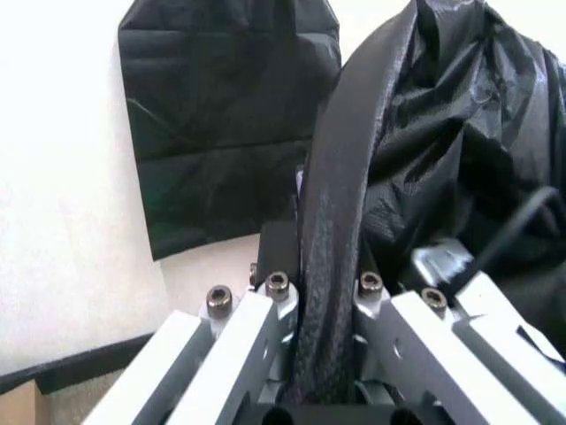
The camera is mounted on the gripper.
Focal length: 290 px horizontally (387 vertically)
Operator: how far apart the surface at [32, 367] and the surface at [252, 90]
Robot: ~500 mm
Operator: Pick the farther one: the surface at [32, 367] or the surface at [258, 70].
Robot: the surface at [32, 367]
Operator: I'd like the distance from the camera to the surface at [252, 90].
Robot: ~401 mm
Operator: Order the surface at [334, 394] and the surface at [264, 50] by distance to the camera: which is closest?
Robot: the surface at [334, 394]
Operator: Tell me how far it is between the surface at [115, 36] and the surface at [334, 394].
Robot: ~391 mm
Operator: what is distance of the surface at [115, 36] to the camera
Robot: ~341 mm
Operator: Estimate how far the surface at [258, 70] lies from the surface at [264, 50] in the physical scene.
Robot: ~21 mm
